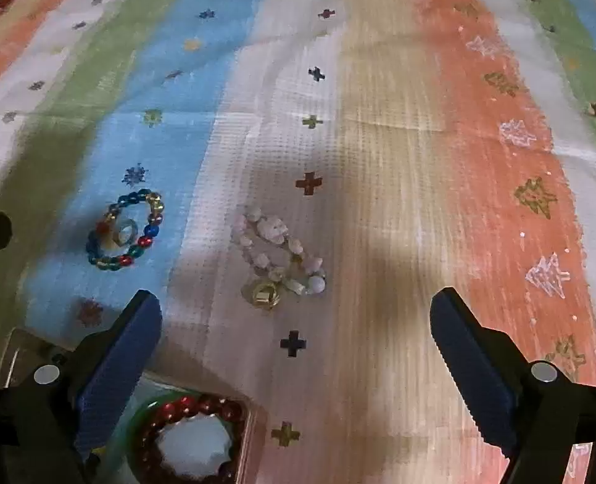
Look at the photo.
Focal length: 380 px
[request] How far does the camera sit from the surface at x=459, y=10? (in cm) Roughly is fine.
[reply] 39 cm from the camera.
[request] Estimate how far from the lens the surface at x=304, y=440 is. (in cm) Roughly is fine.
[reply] It's about 20 cm away.
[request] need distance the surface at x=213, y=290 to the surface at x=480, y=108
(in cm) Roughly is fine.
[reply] Roughly 28 cm in a straight line.
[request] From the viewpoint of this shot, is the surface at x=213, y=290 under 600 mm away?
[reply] yep
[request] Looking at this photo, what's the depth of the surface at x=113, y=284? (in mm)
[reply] About 245 mm from the camera.
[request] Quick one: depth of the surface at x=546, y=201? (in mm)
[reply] It's 267 mm away.
